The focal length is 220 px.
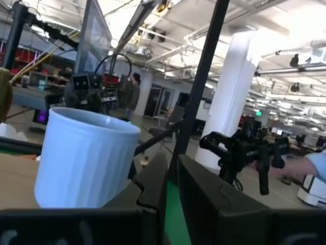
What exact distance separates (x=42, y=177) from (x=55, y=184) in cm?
1.6

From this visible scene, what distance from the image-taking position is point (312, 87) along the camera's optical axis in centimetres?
469.2

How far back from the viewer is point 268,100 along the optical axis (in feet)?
16.317

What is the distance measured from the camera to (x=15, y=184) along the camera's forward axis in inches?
9.36

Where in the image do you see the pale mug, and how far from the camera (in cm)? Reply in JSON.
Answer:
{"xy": [86, 160], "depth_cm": 19.0}

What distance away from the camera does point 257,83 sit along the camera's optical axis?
507.7 centimetres

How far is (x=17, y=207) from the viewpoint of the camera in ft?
0.645

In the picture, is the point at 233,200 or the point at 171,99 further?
the point at 171,99

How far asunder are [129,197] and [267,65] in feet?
17.758

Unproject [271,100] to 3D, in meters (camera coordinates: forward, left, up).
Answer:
(4.949, -2.380, 0.470)

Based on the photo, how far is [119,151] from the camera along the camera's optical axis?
0.205m

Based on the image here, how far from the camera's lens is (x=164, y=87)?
475.7cm

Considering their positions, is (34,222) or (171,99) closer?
(34,222)

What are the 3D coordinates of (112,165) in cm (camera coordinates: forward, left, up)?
(20.4, 4.8, -4.1)

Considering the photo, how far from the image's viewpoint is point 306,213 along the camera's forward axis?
36 millimetres

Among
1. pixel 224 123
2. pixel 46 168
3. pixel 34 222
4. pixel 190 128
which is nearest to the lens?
pixel 34 222

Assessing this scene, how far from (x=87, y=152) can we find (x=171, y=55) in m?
4.863

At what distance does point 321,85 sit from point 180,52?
9.838ft
